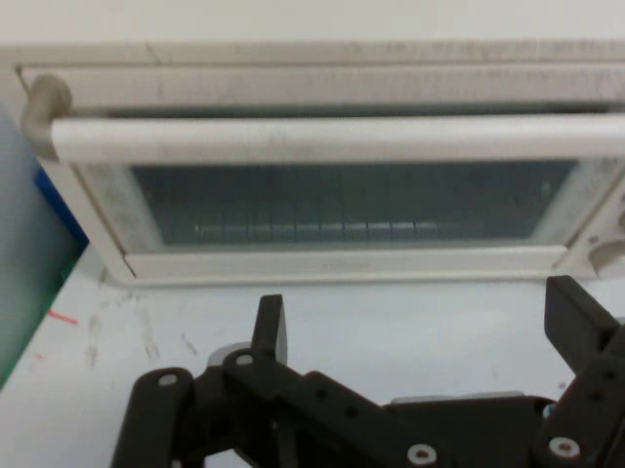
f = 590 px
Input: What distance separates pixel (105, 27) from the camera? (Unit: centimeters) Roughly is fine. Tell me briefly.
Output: In this image, the depth of pixel (105, 27) is roughly 33 cm.
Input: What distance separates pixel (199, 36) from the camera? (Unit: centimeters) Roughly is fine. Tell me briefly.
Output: In this image, the depth of pixel (199, 36) is roughly 32 cm.
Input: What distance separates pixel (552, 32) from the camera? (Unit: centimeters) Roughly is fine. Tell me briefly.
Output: In this image, the depth of pixel (552, 32) is roughly 32 cm.
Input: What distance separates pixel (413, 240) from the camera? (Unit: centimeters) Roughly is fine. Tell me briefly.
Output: In this image, the depth of pixel (413, 240) is roughly 60 cm.
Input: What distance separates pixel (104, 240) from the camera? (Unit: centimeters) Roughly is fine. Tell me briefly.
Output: In this image, the depth of pixel (104, 240) is roughly 51 cm.
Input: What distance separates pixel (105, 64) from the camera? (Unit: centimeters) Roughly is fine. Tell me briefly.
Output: In this image, the depth of pixel (105, 64) is roughly 33 cm.
